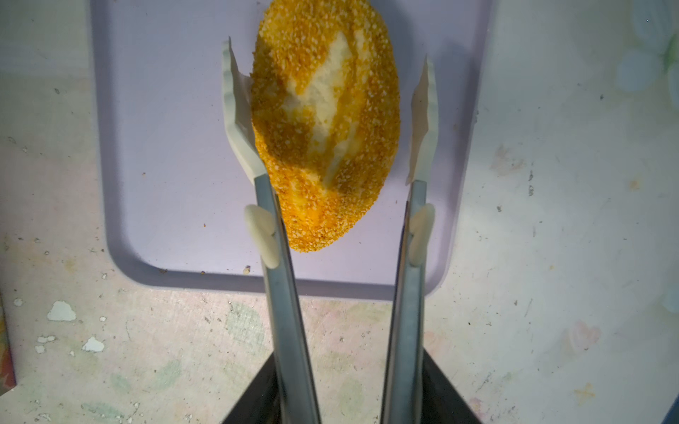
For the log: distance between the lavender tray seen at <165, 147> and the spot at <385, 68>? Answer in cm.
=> approximately 16.6 centimetres
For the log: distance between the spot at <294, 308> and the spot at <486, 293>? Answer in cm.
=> approximately 21.8 centimetres
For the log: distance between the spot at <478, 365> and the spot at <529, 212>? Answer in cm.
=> approximately 15.0 centimetres
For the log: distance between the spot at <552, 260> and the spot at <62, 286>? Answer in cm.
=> approximately 42.9 centimetres
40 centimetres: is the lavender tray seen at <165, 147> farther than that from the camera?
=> no
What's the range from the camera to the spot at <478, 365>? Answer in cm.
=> approximately 24.2 centimetres
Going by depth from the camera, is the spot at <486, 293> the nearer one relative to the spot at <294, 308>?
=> no
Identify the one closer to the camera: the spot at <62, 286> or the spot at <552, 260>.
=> the spot at <62, 286>
